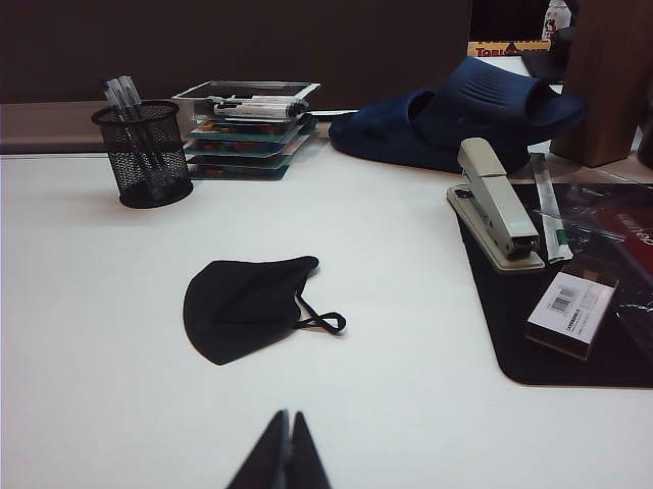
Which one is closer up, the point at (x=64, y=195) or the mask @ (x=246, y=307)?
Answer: The mask @ (x=246, y=307).
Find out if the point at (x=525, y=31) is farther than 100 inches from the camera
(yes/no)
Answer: No.
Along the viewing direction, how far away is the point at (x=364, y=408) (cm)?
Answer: 27.3 centimeters.
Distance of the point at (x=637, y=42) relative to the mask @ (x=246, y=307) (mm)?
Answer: 483 millimeters.
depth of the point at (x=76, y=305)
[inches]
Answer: 14.8 inches.
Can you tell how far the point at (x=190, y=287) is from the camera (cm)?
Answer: 38.7 centimeters.
